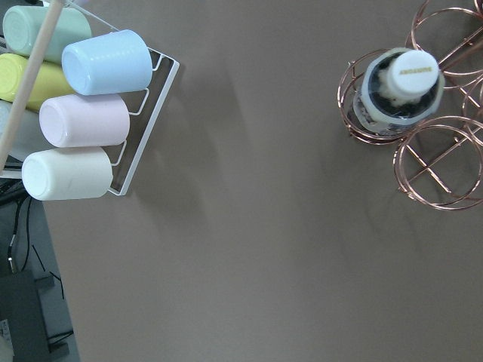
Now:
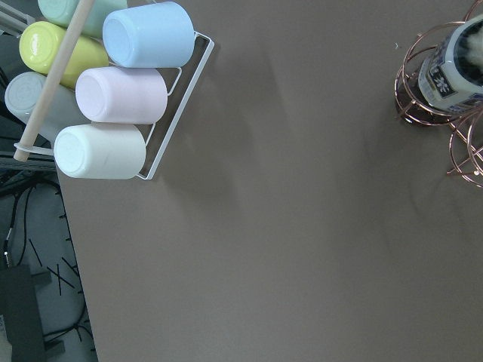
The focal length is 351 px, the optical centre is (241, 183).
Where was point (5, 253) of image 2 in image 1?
[9, 258]
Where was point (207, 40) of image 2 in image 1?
[172, 61]
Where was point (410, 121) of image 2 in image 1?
[360, 139]
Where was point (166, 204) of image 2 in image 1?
[139, 219]
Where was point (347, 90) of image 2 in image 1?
[304, 107]
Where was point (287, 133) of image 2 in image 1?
[248, 150]
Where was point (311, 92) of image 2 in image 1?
[270, 110]
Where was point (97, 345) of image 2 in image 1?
[79, 352]
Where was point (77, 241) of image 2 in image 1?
[58, 254]
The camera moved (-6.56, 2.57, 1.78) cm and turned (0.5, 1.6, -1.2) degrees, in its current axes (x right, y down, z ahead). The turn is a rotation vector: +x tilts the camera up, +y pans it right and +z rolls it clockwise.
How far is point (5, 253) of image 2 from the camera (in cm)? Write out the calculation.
Match in image 1: (9, 258)
Lens distortion: small
Without the rotation = (9, 258) rotated by (-0.5, -1.6, 1.2) degrees = (-7, 258)
Disparity in x = -7 - 5 = -12 px
Pixels from centre = -7 - 241 = -248 px
Depth = (focal length · move right - pixels from centre · move ahead) / disparity = (351 · (-6.56) - (-248) · 1.78) / (-12) = (-2302.56 - (-441.44)) / (-12) = -1861.12 / (-12) = 155.1 cm
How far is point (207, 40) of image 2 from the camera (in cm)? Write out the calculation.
Match in image 1: (172, 61)
Lens distortion: small
Without the rotation = (172, 61) rotated by (-0.5, -1.6, 1.2) degrees = (165, 62)
Disparity in x = 165 - 207 = -42 px
Pixels from centre = 165 - 241 = -76 px
Depth = (focal length · move right - pixels from centre · move ahead) / disparity = (351 · (-6.56) - (-76) · 1.78) / (-42) = (-2302.56 - (-135.28)) / (-42) = -2167.28 / (-42) = 51.6 cm
